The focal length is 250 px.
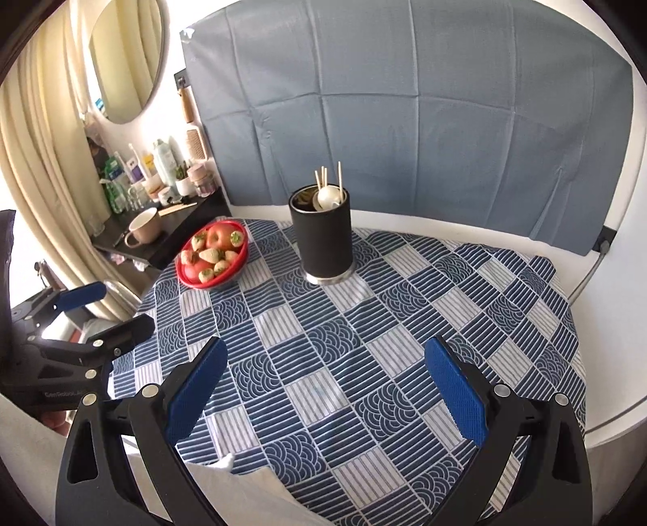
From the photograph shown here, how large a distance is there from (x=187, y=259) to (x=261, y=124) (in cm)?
37.8

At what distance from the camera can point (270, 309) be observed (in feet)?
1.521

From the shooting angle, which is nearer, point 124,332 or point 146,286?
point 124,332

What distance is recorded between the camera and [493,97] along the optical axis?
0.314 meters

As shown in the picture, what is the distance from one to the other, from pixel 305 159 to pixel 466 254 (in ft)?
1.466

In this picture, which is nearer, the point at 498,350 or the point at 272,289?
the point at 498,350

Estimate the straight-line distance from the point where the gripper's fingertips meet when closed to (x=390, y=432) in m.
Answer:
0.266

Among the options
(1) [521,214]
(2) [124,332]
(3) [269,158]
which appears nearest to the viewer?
(2) [124,332]

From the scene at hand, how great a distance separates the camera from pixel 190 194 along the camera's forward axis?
2.336 ft

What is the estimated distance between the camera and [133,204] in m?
0.734

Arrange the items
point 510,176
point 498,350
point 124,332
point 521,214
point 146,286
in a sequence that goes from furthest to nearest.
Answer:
1. point 146,286
2. point 521,214
3. point 510,176
4. point 498,350
5. point 124,332

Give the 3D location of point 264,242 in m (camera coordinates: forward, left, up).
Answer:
(0.612, 0.146, 0.065)

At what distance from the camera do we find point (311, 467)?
0.857 feet

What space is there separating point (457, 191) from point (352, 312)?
375mm

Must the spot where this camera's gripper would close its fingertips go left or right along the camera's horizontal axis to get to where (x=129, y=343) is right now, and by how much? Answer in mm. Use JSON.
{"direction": "left", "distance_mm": 120}

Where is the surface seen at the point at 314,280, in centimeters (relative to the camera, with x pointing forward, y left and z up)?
(49.8, 1.6, -2.3)

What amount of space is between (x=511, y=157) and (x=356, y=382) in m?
0.551

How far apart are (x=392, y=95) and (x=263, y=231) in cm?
46.1

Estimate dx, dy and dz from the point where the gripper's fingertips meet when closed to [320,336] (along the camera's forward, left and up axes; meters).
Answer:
(0.285, 0.004, -0.078)

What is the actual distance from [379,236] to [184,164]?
666mm

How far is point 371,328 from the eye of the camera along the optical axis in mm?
413

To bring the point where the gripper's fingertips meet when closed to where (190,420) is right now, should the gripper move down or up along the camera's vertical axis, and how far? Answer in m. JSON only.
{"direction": "down", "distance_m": 0.022}

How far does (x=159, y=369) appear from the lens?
1.259 ft

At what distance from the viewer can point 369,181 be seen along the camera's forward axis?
1.875 ft

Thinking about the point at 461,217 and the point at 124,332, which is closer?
the point at 124,332

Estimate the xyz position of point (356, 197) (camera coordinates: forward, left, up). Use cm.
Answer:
(62.2, -8.7, 18.4)

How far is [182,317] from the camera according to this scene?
0.470 meters
